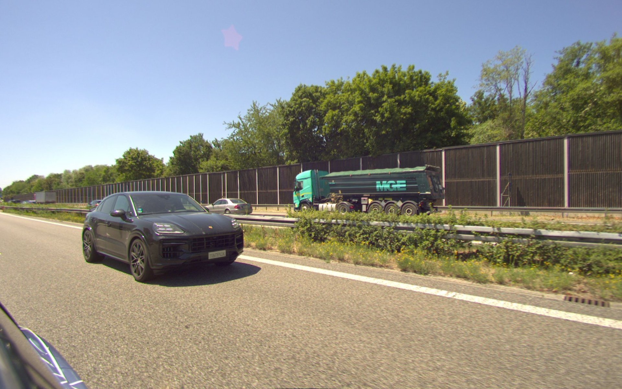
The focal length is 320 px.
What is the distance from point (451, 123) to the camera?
88.9 feet

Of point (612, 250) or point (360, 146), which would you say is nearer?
point (612, 250)

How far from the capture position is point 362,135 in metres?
33.0

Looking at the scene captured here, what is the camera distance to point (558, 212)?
20170 millimetres

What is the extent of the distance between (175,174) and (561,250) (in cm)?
5796

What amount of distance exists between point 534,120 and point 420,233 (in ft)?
87.5

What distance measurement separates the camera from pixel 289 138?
3601 cm

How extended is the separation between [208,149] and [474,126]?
41.3m

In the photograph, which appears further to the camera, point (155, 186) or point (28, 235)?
point (155, 186)

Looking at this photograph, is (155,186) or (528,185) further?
(155,186)

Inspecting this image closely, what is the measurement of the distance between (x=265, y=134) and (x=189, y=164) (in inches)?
788

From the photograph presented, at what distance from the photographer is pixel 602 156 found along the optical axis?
2049cm

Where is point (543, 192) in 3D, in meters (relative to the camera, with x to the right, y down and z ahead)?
(16.52, -0.10, 22.48)

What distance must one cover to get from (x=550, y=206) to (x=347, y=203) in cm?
1381

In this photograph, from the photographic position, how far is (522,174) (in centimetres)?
2325

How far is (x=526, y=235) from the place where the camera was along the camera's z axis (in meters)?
6.24

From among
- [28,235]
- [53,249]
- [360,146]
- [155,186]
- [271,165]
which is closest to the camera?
[53,249]

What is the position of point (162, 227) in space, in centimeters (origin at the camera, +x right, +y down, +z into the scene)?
(-373, 86, 839)

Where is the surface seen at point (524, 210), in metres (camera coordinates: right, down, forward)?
(14.44, 1.08, 21.38)

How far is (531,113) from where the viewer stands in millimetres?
27921

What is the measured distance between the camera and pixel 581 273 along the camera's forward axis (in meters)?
5.64

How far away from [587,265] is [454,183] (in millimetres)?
13760

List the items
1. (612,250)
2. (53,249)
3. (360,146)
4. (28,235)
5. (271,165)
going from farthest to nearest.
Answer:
(271,165) > (360,146) > (28,235) > (53,249) > (612,250)
